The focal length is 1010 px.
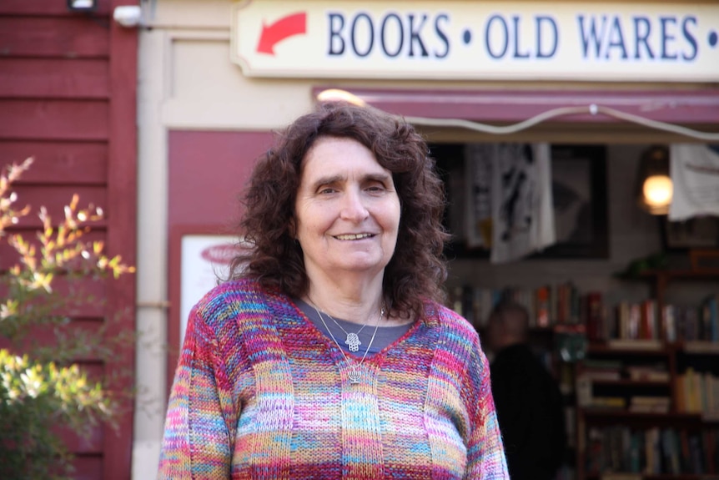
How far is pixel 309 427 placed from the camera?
6.46 feet

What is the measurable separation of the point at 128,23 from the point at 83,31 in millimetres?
233

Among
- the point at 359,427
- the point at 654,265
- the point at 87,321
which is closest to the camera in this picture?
the point at 359,427

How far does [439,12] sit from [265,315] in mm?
2778

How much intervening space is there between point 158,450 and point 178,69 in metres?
1.64

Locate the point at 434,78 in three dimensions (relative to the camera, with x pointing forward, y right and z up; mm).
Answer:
(4512, 337, 722)

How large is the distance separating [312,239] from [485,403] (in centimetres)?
54

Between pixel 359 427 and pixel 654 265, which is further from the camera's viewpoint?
pixel 654 265

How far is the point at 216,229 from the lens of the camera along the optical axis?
4320 millimetres

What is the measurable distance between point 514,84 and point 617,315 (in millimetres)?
3406

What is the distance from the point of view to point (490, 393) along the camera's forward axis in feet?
7.48

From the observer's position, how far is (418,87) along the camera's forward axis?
452cm

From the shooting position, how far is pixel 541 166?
6.03 meters

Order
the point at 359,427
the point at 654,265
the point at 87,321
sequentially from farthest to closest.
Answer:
the point at 654,265
the point at 87,321
the point at 359,427

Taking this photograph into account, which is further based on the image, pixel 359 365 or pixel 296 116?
pixel 296 116

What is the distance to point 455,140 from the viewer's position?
471 centimetres

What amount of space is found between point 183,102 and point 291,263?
7.75 ft

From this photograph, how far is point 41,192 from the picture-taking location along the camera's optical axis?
4.36 meters

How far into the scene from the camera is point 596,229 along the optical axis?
7.68 meters

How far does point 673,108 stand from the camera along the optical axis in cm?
459

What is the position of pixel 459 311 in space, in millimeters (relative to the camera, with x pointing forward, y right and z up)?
(7520, 742, -534)

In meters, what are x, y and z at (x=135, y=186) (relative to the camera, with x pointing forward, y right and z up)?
(4.34, -0.96, 0.23)

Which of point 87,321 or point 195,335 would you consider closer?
point 195,335
